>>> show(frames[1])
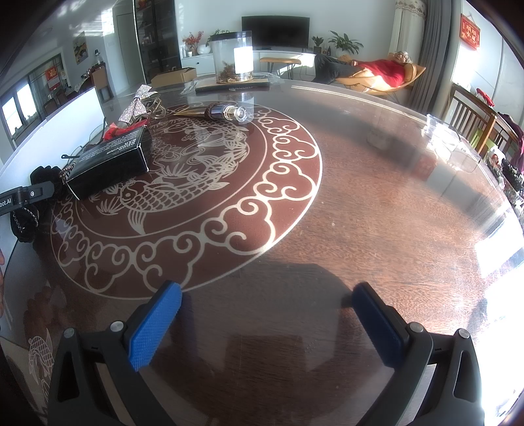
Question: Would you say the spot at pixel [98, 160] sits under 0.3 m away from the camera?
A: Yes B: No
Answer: A

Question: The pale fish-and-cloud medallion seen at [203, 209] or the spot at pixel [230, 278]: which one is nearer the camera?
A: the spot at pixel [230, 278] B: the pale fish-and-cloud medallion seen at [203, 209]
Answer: A

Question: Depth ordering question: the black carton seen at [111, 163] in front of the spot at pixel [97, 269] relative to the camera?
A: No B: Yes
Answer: A

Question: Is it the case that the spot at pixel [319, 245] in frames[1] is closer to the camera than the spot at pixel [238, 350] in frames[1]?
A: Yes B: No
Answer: B

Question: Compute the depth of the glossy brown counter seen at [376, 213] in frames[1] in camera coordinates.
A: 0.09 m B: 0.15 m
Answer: B

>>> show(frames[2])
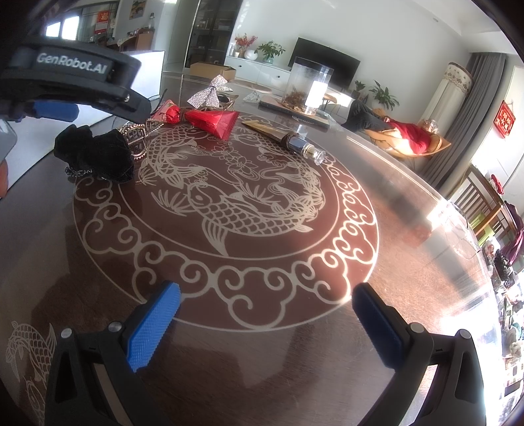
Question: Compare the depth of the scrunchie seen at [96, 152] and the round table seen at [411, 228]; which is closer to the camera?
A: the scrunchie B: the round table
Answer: A

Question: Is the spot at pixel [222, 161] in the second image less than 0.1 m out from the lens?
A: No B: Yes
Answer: A

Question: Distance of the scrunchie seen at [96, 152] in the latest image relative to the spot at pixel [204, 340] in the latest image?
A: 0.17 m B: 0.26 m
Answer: A

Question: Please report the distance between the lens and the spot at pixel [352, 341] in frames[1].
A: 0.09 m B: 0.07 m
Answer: A

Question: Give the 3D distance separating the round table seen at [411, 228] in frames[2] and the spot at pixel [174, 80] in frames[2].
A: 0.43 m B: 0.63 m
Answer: B

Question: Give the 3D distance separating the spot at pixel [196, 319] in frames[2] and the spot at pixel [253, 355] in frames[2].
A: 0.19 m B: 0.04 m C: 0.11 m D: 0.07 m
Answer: B

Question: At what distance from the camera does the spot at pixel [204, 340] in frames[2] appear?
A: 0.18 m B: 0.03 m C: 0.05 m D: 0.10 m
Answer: D

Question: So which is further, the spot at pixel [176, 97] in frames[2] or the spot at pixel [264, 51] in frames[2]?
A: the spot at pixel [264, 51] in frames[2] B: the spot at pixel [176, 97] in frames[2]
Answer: A

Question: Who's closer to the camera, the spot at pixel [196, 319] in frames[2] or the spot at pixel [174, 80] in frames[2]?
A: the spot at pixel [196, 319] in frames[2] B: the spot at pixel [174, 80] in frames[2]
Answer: A

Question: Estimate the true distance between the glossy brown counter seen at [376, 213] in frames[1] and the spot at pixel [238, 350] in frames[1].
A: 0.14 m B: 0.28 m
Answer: A

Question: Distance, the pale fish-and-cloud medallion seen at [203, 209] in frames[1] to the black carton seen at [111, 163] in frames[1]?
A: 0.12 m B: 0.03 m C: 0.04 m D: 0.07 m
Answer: A

